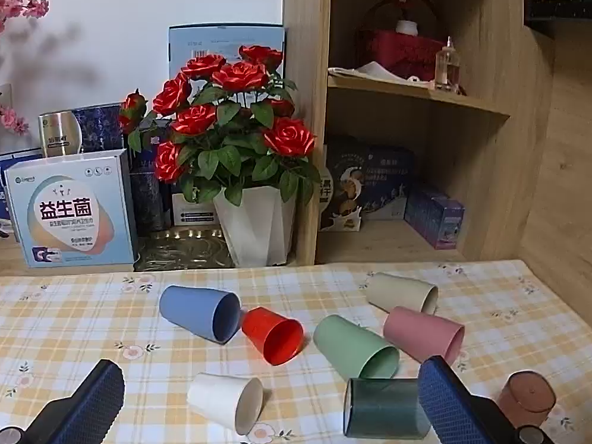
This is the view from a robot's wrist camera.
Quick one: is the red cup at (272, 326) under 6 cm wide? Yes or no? no
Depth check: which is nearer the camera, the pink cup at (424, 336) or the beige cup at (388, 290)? the pink cup
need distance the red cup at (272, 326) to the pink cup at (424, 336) 20.1 cm
